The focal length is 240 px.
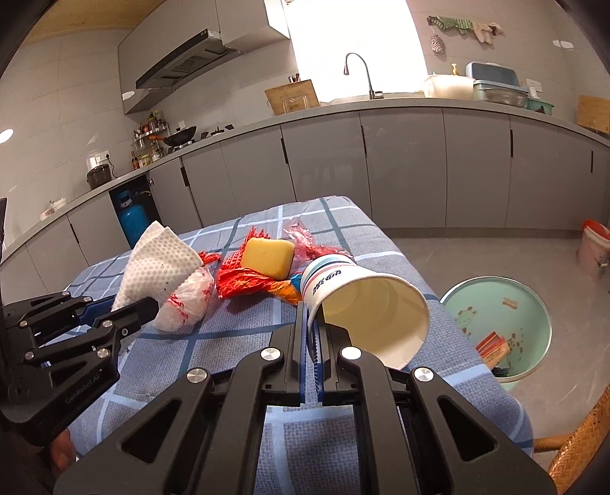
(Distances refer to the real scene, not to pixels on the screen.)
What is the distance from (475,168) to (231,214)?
152.4 centimetres

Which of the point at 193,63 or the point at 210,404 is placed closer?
the point at 210,404

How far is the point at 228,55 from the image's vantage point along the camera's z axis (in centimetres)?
136.6

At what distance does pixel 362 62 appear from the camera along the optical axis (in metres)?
1.153

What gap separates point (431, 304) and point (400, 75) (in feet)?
5.540

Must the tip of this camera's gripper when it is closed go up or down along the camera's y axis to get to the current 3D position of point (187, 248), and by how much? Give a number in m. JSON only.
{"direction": "up", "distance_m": 0.038}

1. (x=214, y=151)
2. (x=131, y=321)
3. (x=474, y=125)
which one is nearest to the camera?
(x=131, y=321)

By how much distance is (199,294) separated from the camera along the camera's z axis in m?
0.260

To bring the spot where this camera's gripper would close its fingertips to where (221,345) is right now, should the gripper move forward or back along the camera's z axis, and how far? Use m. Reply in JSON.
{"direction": "forward", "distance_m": 0.100}

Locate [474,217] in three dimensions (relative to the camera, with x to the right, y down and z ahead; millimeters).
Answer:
(937, -182, 1055)

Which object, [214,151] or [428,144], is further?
[214,151]

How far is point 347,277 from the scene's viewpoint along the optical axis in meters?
0.108

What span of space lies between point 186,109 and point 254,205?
141.7cm

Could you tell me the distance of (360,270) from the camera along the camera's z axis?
4.57 inches

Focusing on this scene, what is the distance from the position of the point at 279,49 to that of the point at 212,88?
71.1 cm

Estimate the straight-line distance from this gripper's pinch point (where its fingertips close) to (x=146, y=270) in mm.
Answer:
114

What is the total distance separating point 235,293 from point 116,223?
174.4 centimetres

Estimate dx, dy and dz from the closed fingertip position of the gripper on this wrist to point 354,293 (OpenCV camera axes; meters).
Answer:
(0.033, -0.006, 0.031)

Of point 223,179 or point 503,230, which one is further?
point 223,179

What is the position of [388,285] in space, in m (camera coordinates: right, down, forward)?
(0.052, 0.022, 0.139)

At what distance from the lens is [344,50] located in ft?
3.979

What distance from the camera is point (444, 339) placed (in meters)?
0.177

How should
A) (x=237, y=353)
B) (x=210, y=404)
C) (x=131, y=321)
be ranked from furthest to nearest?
(x=237, y=353) → (x=131, y=321) → (x=210, y=404)

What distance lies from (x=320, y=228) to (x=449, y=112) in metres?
0.994

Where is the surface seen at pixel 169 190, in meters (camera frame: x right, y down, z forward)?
(-1.085, -0.480, 1.612)

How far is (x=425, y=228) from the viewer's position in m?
1.194

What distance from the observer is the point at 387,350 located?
12.7 centimetres
